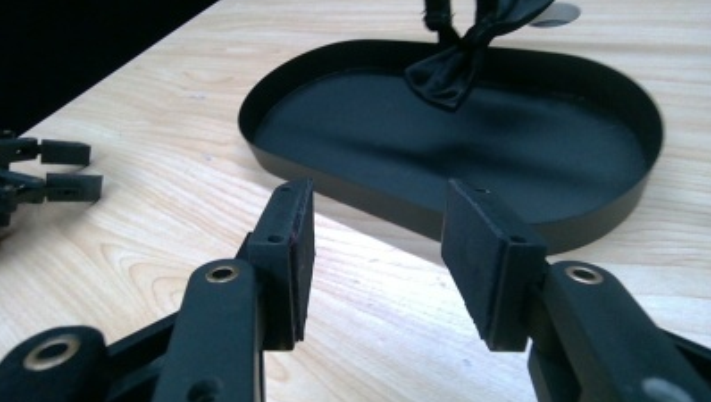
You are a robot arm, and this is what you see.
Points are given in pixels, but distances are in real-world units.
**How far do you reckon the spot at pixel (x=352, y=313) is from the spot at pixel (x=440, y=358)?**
5 centimeters

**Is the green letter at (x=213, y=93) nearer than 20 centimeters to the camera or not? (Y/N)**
No green letter in view, so I can't say.

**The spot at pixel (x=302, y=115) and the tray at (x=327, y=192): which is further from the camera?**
the spot at pixel (x=302, y=115)

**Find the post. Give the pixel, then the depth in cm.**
There isn't a post in this view.

